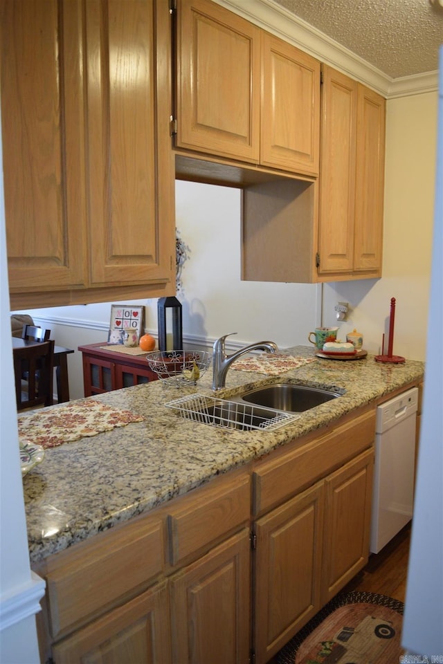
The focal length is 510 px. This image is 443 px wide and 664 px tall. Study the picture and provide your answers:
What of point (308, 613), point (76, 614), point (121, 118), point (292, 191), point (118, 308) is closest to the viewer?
point (76, 614)

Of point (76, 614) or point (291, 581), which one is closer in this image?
point (76, 614)

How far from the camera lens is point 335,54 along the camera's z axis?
95.2 inches

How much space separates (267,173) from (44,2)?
1092 mm

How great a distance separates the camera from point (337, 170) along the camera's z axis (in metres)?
2.58

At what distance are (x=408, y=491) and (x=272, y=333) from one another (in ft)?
4.35

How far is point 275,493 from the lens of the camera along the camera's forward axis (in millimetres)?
1688

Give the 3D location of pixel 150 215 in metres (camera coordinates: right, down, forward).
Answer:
(-0.23, -0.38, 1.68)

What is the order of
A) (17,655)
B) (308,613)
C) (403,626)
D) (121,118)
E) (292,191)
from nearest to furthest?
1. (403,626)
2. (17,655)
3. (121,118)
4. (308,613)
5. (292,191)

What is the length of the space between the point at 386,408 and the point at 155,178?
56.5 inches

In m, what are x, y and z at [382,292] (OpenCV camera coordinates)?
(0.96, -0.24, 3.04)

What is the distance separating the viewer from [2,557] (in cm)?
82

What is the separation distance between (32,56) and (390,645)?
189 cm

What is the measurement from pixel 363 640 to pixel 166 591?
0.54 m

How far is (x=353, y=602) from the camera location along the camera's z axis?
7.18ft

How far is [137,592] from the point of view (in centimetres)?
127

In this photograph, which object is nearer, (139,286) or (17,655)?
(17,655)

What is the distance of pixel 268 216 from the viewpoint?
268 centimetres

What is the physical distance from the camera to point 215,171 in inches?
84.0

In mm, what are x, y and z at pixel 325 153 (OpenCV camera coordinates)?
(504, -866, 2479)

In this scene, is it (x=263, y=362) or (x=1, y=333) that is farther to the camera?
(x=263, y=362)

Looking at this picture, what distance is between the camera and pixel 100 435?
5.45 ft

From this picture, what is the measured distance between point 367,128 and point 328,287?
93cm
